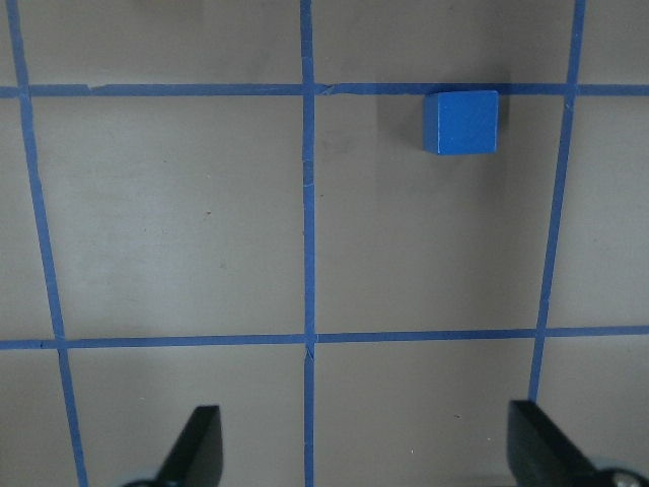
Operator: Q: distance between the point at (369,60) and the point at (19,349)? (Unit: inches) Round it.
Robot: 17
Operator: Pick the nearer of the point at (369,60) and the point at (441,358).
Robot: point at (369,60)
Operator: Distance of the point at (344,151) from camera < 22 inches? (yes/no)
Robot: yes
